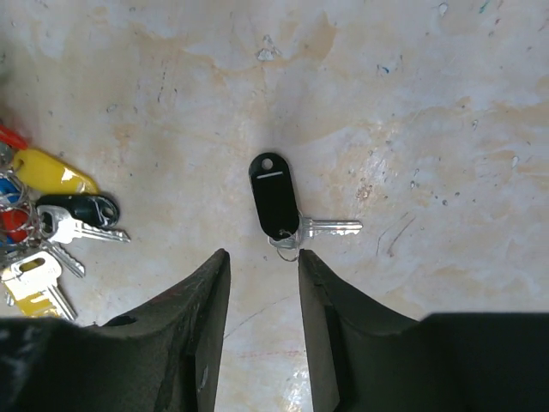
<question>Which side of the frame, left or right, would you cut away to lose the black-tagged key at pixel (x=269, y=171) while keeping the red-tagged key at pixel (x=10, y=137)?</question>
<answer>right</answer>
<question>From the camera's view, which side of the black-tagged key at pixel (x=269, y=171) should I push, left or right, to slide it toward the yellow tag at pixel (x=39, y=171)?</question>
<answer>right</answer>
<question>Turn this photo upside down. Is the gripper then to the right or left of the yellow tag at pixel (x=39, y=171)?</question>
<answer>left</answer>
